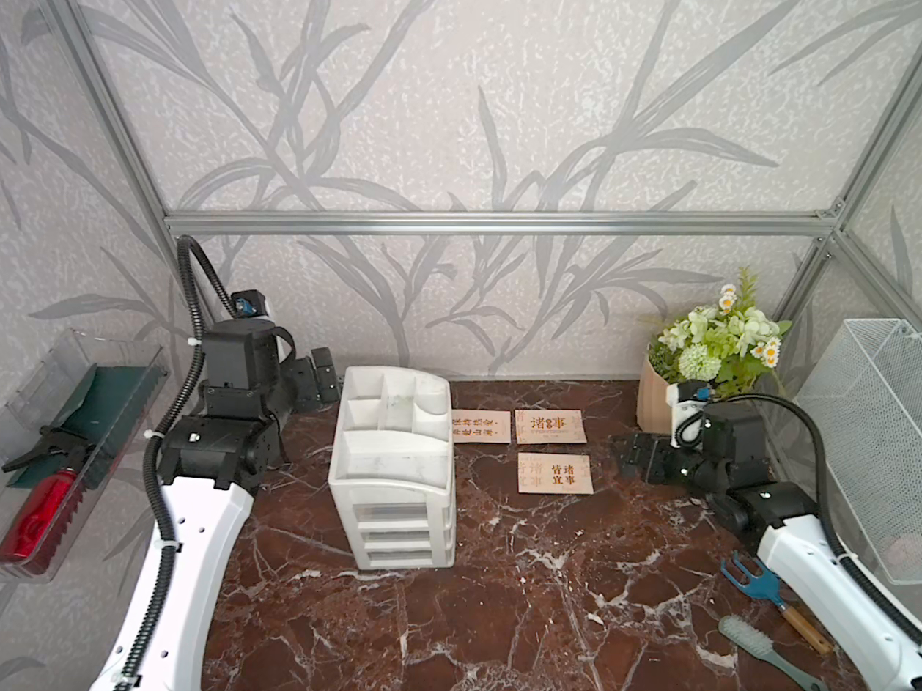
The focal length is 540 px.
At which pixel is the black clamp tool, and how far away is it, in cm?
(77, 448), 66.7 cm
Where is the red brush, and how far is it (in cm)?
(41, 527), 59.1 cm
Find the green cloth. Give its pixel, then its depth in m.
(103, 409), 0.752 m
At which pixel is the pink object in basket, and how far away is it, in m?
(897, 552), 0.732 m
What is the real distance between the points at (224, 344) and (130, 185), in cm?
61.4
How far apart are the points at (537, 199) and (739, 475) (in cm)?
60.0
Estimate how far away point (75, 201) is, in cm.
77.7
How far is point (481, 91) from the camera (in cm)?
82.3
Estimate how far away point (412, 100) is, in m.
0.830
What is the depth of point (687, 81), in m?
0.815
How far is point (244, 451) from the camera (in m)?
0.471
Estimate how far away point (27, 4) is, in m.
0.693
